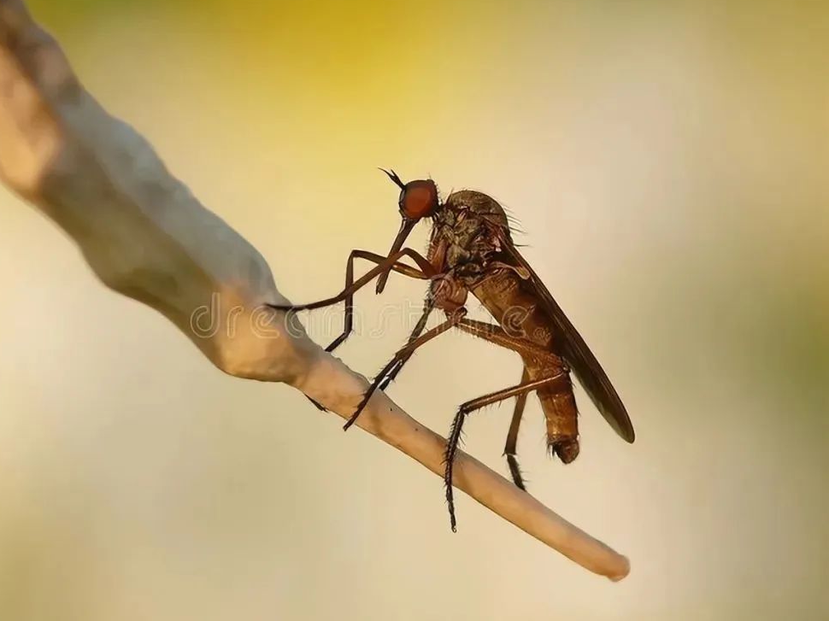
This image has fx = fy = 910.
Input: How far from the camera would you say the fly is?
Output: 1.1 inches.
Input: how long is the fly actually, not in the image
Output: 0.4 inches.
